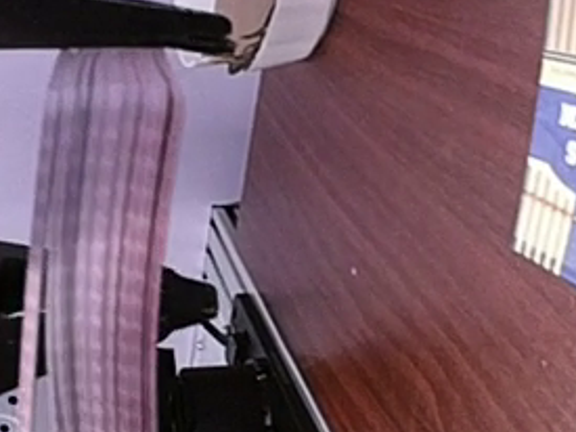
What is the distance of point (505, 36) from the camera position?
0.864 ft

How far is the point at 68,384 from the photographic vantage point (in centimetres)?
10.1

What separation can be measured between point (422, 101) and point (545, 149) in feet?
0.372

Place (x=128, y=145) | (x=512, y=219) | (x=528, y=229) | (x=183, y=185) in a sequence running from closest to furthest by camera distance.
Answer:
(x=128, y=145) → (x=528, y=229) → (x=512, y=219) → (x=183, y=185)

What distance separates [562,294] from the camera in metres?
0.237

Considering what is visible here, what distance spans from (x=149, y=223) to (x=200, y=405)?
39.2 cm

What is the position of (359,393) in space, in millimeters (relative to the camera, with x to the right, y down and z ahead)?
(40, 98, 385)

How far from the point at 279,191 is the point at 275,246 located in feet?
0.134

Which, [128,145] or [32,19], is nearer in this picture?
[128,145]

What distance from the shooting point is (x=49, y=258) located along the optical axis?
0.310ft

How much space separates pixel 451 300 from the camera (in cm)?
30.5

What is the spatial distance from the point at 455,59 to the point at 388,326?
13.8 centimetres

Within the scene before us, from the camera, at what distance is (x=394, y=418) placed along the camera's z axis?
0.348 metres

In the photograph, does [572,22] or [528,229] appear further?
[528,229]

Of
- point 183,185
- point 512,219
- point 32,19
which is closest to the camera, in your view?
point 32,19

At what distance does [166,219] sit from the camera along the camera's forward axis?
93 millimetres

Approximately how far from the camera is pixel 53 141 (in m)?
0.090

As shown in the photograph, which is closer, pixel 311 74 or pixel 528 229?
pixel 528 229

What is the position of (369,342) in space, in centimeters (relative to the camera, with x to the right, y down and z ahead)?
(4.4, 6.8, 37.5)

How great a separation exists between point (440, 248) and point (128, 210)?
0.779ft

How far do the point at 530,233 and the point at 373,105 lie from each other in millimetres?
162

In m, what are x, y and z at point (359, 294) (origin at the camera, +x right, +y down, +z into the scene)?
(0.039, 0.043, 0.387)

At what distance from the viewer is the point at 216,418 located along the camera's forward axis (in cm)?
46.4
